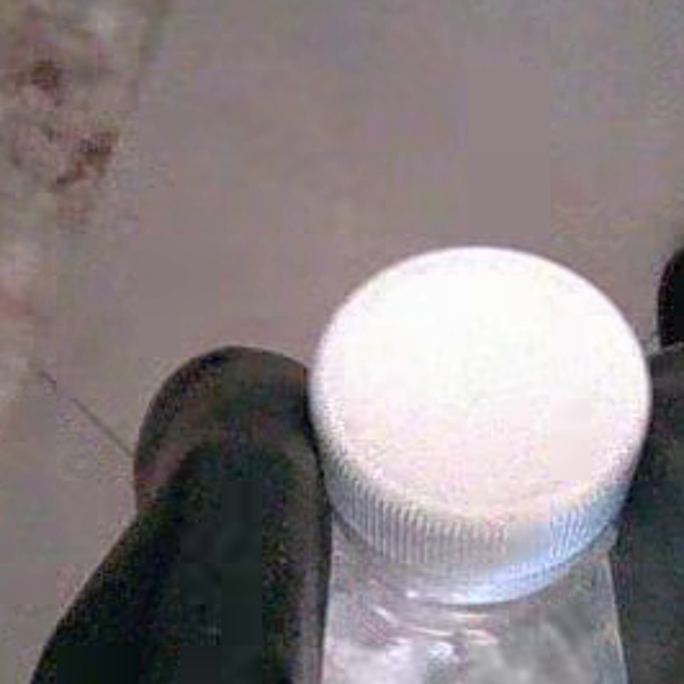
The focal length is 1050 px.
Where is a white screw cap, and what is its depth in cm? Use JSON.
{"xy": [479, 381], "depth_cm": 8.7}
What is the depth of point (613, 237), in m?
0.63
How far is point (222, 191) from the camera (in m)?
0.68
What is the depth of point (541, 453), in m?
0.08
